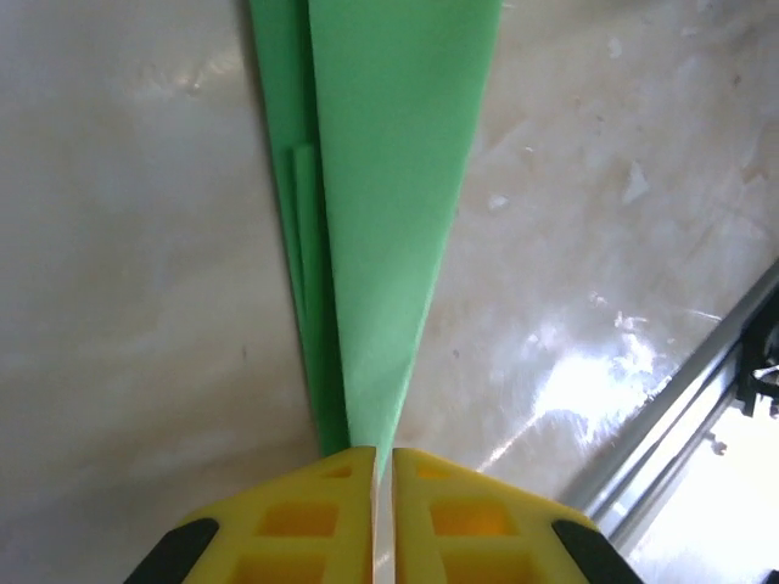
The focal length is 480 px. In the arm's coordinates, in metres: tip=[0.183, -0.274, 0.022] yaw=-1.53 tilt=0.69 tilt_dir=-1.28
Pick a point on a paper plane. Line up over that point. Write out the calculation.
Paper plane: pixel (396, 208)
Going straight down, the gripper lands at: (361, 451)
Gap right in the picture ≈ 0.009 m
Gap up in the picture ≈ 0.050 m
Picture right, in the arm's axes = (cos(yaw), sin(yaw)) = (cos(-1.53), sin(-1.53)) = (0.041, -0.999)
Picture up, in the arm's axes = (-sin(yaw), cos(yaw)) = (0.999, 0.041)
Move = gap right × picture right + gap up × picture up = 0.009 × (0.041, -0.999) + 0.050 × (0.999, 0.041) = (0.050, -0.007) m
New position = tip + move = (0.183, -0.274) + (0.050, -0.007) = (0.233, -0.281) m
Length of the move = √(0.050² + (-0.007)²) = 0.050 m
Lined up before the move (within 0.02 m)? 0.050 ≥ 0.02, so no
